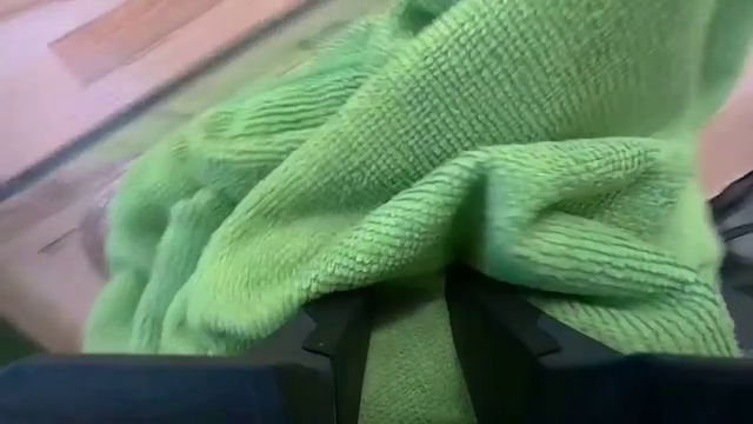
**Question:** How far is the green cloth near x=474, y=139 from the tool's pointing line, up or down, in the wrist camera image, in centimeters? Use signs: + is down.
**Answer:** -4.2

**Question:** Tell me the sideways offset of the green cloth relative to the end effector. Give it in centimeters. Count right as positive.
**Answer:** 1.1

